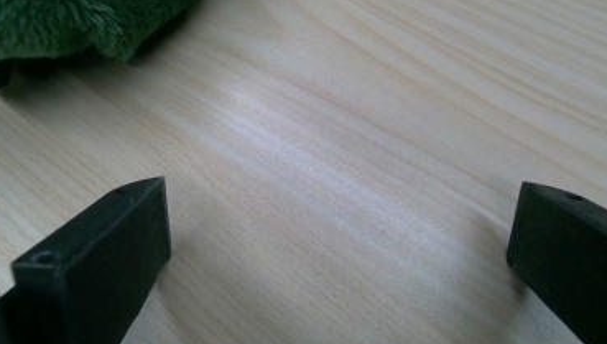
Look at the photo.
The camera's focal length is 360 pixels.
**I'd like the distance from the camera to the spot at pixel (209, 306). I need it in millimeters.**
It's roughly 92 millimeters from the lens.

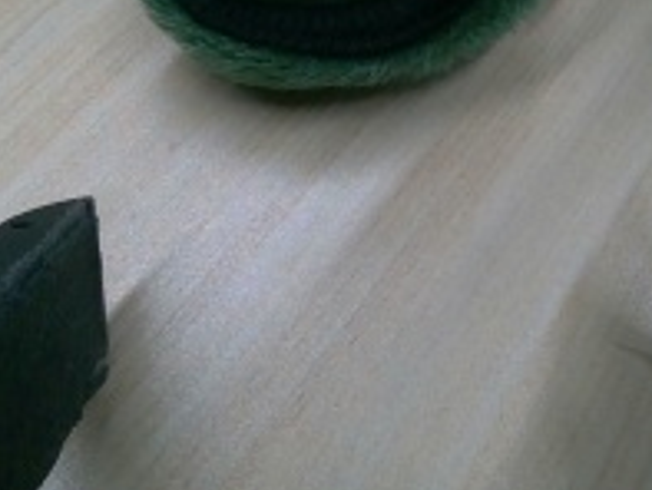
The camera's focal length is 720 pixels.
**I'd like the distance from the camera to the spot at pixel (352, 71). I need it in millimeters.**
It's roughly 110 millimeters from the lens.

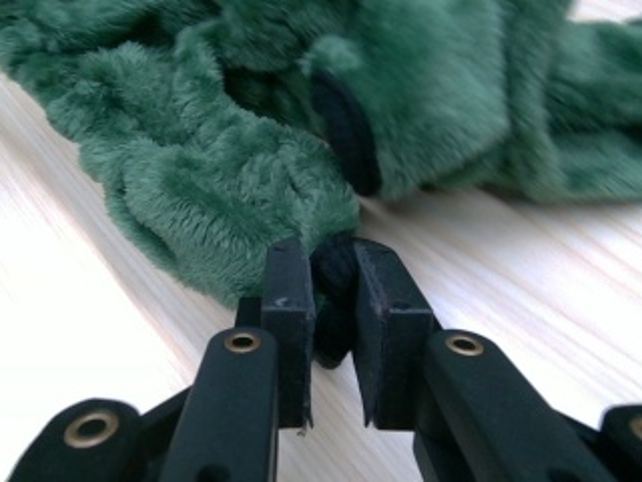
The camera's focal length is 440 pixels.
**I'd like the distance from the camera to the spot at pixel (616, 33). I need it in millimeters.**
It's roughly 174 millimeters from the lens.

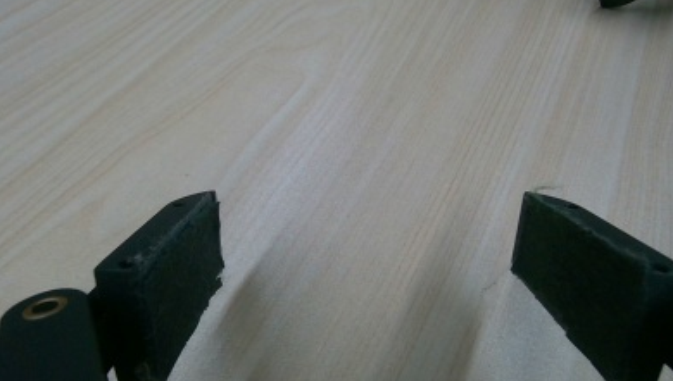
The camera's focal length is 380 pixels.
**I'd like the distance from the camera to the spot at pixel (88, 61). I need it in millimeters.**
It's roughly 158 millimeters from the lens.

